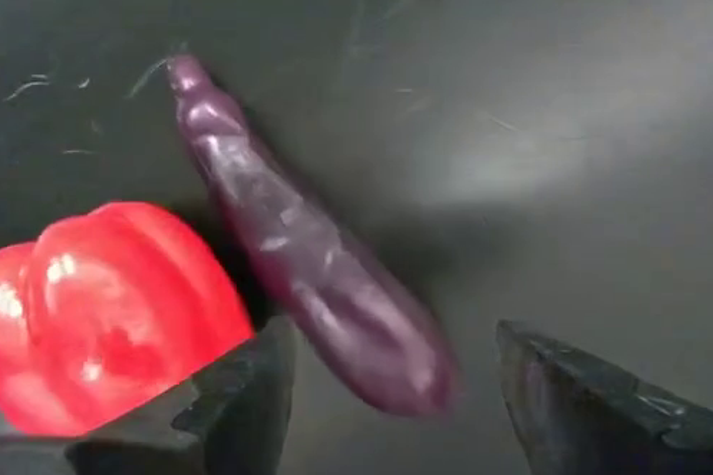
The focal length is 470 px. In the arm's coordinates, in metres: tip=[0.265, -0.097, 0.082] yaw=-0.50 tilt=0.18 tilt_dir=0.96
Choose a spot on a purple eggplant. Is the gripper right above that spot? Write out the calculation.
Purple eggplant: at (310, 260)
Where the gripper would land: (384, 293)
Offset right in the picture: about -0.025 m
Offset up in the picture: about 0.009 m
Picture right, in the arm's axes = (cos(yaw), sin(yaw)) = (cos(-0.50), sin(-0.50)) = (0.878, -0.479)
Picture up, in the arm's axes = (-sin(yaw), cos(yaw)) = (0.479, 0.878)
Move = offset right * picture right + offset up * picture up = -0.025 * (0.878, -0.479) + 0.009 * (0.479, 0.878) = (-0.018, 0.020) m
Target = tip + move = (0.265, -0.097) + (-0.018, 0.020) = (0.247, -0.077) m
Distance to move = sqrt((-0.018)^2 + 0.020^2) = 0.027 m
Lined up (within 0.02 m)? 0.027 >= 0.02, so no
